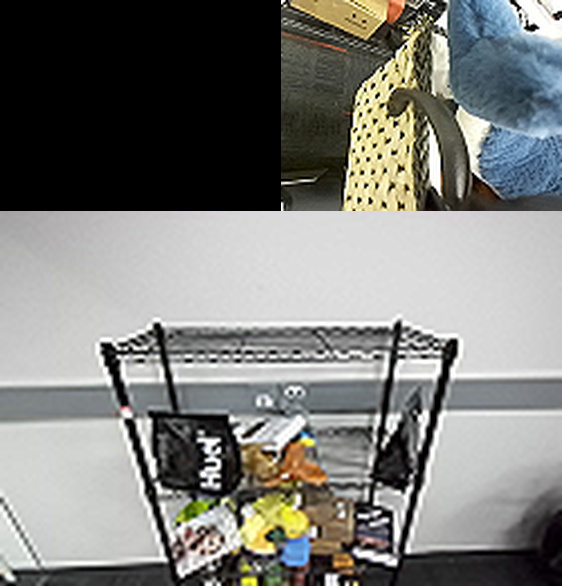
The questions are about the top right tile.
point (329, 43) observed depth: 899 mm
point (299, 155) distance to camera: 774 mm
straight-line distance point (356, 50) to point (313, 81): 270 mm
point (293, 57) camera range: 809 mm
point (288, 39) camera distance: 806 mm
